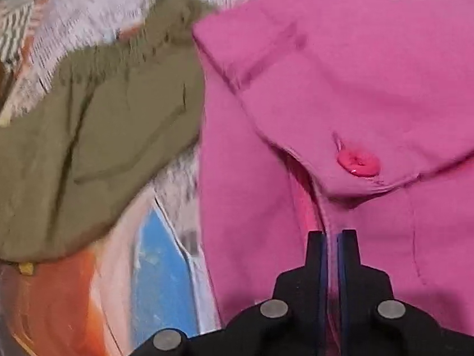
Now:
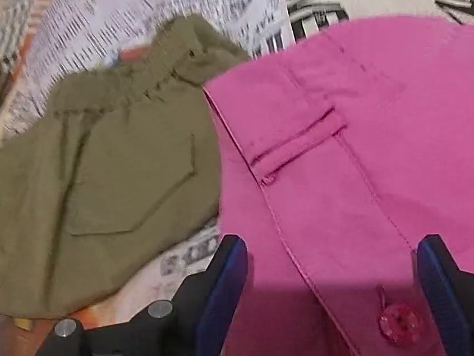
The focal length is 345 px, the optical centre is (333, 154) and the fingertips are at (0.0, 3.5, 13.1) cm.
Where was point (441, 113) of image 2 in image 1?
[389, 29]
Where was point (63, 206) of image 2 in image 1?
[68, 159]
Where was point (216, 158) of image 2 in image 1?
[203, 93]
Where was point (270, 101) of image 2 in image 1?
[245, 32]
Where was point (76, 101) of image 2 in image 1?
[80, 70]
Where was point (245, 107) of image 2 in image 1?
[225, 40]
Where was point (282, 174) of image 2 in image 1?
[254, 80]
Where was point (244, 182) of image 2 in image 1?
[223, 93]
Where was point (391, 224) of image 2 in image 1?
[344, 103]
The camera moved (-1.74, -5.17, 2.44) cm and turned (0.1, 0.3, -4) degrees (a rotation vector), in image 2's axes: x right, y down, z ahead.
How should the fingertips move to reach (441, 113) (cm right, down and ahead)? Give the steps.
Same point in image 1: (389, 29)
Lens distortion: too large to triangulate
Depth: about 16.8 cm
Right of the camera: about 5.5 cm
Down from the camera: about -2.1 cm
From the fingertips = (right, down, depth) - fingertips = (5.5, -2.1, 16.8) - (0.0, 3.5, 13.1) = (5.5, -5.6, 3.7) cm
Between the fingers? no
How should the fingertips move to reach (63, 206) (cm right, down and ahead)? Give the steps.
Same point in image 1: (68, 159)
Lens distortion: too large to triangulate
Depth: about 19.8 cm
Right of the camera: about -20.2 cm
Down from the camera: about 3.9 cm
From the fingertips = (right, down, depth) - fingertips = (-20.2, 3.9, 19.8) - (0.0, 3.5, 13.1) = (-20.2, 0.4, 6.7) cm
Between the fingers? no
